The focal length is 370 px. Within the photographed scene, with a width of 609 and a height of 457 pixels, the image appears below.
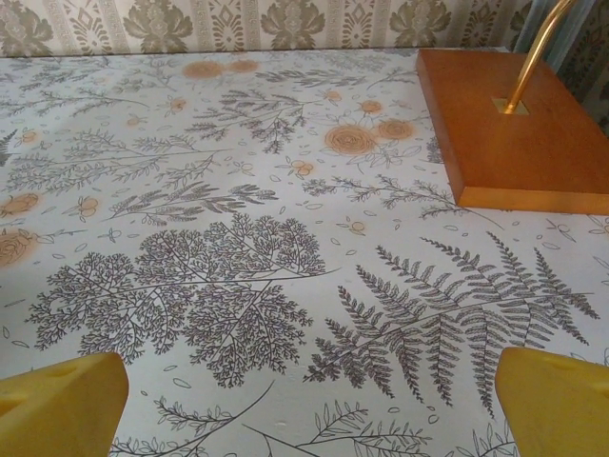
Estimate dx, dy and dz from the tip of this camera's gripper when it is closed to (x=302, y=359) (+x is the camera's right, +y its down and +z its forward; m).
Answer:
(-0.003, 0.027, 0.082)

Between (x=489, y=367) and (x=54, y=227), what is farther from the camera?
(x=54, y=227)

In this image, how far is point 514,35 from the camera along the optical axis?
388 millimetres

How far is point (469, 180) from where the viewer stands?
0.238 metres

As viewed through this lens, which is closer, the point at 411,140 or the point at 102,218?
the point at 102,218

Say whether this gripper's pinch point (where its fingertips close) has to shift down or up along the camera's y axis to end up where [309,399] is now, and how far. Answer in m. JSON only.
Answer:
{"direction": "down", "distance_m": 0.040}

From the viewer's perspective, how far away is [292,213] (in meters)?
0.240

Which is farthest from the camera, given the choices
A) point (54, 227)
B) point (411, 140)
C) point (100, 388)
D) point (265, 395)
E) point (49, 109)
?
point (49, 109)

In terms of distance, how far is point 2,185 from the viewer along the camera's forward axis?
254 millimetres

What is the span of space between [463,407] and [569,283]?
4.02 inches

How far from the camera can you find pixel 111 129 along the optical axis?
0.989 feet

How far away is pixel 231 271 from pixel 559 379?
16.5 cm

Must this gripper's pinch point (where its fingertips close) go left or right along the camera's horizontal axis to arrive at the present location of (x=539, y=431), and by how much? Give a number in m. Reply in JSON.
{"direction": "right", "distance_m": 0.049}

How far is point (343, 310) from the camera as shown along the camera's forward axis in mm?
194

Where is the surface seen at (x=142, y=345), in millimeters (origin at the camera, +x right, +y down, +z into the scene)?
(-80, 57, 179)

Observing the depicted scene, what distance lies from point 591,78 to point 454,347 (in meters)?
0.369

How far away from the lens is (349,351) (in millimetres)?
179

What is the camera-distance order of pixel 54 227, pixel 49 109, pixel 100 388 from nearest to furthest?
pixel 100 388 < pixel 54 227 < pixel 49 109

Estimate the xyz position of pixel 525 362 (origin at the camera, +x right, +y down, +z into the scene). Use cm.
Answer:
(4.9, 3.0, 8.3)

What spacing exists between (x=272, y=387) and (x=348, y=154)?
0.586 feet

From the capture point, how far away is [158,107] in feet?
1.062

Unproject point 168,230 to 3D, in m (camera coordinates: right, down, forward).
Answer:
(-0.085, 0.002, 0.228)

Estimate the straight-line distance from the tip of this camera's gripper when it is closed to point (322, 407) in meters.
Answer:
0.081

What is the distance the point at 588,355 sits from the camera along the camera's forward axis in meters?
0.179

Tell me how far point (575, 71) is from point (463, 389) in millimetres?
402

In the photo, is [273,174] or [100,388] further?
[273,174]

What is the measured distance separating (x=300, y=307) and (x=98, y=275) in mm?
114
